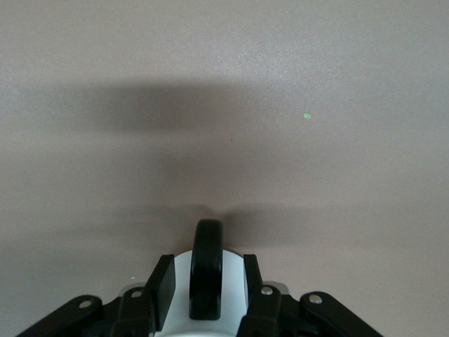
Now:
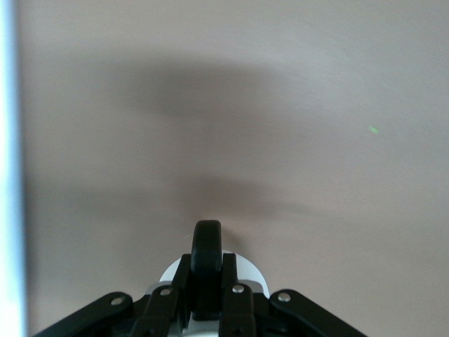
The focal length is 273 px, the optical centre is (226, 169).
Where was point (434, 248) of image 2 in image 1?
[409, 234]
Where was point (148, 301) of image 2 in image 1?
on the gripper
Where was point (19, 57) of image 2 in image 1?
out of view
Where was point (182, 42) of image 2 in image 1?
[64, 63]
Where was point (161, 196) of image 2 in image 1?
[89, 241]
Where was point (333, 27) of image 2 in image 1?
[227, 11]
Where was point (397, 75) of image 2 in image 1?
[314, 50]
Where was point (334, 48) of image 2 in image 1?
[236, 34]
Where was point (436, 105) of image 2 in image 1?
[366, 75]
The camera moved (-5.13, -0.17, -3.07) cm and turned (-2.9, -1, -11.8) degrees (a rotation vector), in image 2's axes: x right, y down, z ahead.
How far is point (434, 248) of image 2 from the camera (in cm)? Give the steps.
Match in image 1: (409, 234)
Lens distortion: small
Without the rotation = (409, 234) rotated by (2.9, 1, 11.8) degrees = (398, 257)
Parallax in x = 398 - 434 = -36 px
Pixels from centre = 398 - 226 = 172 px
Depth = (focal length · move right - pixels from centre · move ahead) / parallax = (273 · (-5.13) - 172 · (-3.07)) / (-36) = (-1400.49 - (-528.04)) / (-36) = -872.45 / (-36) = 24.2 cm
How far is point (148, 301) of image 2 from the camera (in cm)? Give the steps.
Match in image 1: it moves with the camera, so can't triangulate
Depth ≈ 11.5 cm
